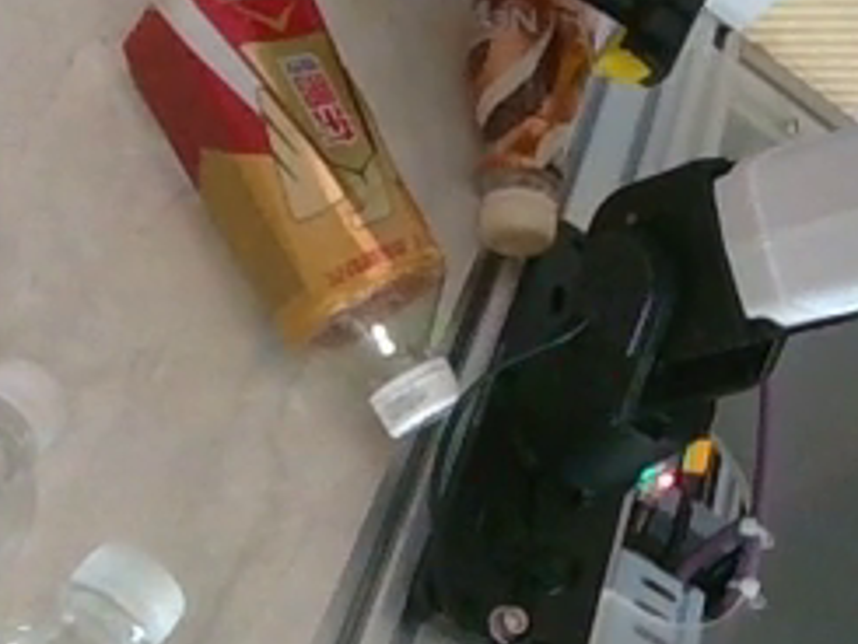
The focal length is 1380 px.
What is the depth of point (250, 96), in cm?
48.4
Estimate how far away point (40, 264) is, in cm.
47.4
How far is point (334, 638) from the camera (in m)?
0.46
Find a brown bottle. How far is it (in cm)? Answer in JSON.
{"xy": [527, 57], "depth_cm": 57.8}
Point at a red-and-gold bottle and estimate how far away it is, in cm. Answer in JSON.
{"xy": [281, 159], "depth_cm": 48.0}
